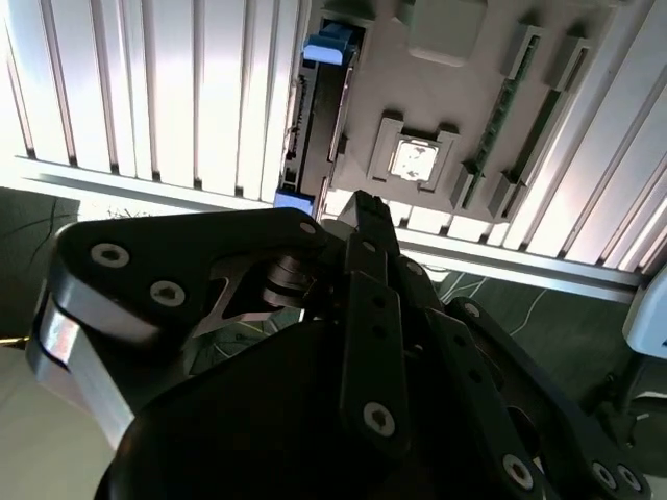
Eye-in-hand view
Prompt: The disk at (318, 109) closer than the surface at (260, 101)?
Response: Yes.

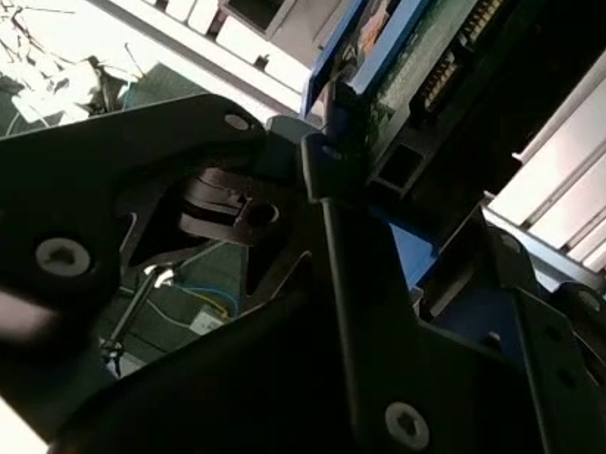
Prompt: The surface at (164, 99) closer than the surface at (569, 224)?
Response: No.

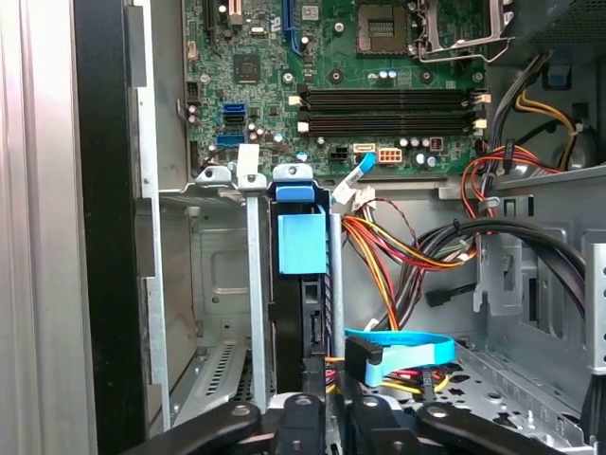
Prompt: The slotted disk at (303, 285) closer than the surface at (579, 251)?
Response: Yes.

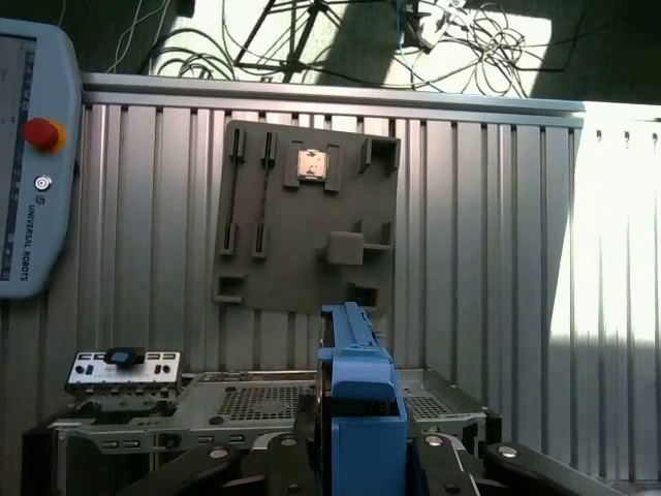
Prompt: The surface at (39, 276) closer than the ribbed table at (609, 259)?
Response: Yes.

